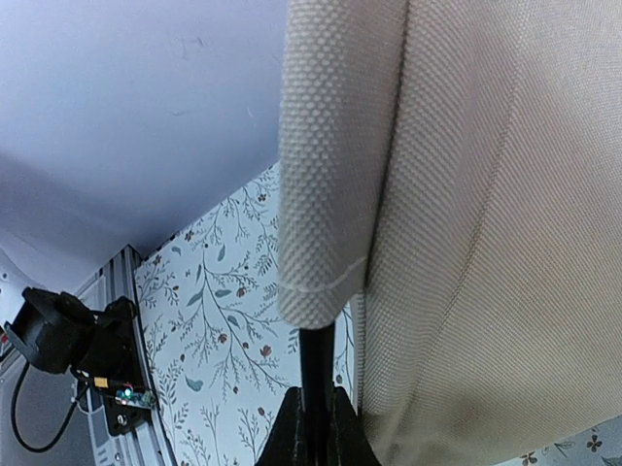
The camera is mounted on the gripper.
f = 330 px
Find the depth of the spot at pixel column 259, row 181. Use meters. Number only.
0.474
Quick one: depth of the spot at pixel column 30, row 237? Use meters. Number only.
0.433
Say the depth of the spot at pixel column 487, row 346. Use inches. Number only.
3.9
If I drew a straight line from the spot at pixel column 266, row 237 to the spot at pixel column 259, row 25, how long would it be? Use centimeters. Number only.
31.4
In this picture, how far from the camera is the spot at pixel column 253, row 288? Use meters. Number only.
0.356
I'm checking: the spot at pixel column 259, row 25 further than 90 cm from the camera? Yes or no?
no
